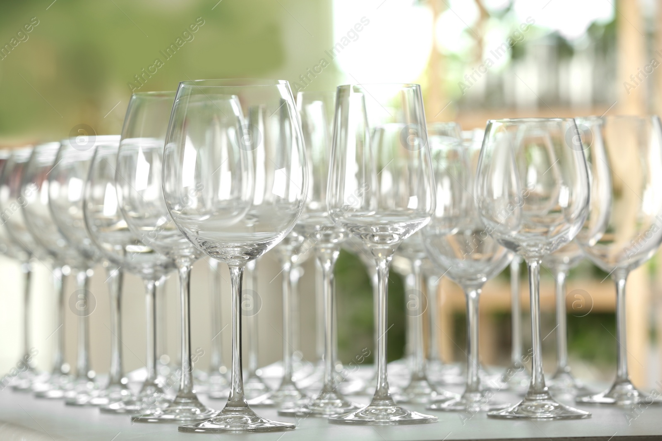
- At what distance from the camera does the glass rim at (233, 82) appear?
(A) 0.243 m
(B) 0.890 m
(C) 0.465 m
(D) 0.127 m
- B
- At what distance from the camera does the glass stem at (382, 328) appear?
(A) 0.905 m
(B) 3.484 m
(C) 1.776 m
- A
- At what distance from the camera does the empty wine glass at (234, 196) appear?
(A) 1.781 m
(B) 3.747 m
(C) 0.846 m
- C
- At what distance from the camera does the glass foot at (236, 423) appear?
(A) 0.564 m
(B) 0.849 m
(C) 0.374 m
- B
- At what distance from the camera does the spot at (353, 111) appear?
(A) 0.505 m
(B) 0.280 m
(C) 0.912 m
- C
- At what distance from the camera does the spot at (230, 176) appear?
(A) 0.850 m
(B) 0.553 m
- A
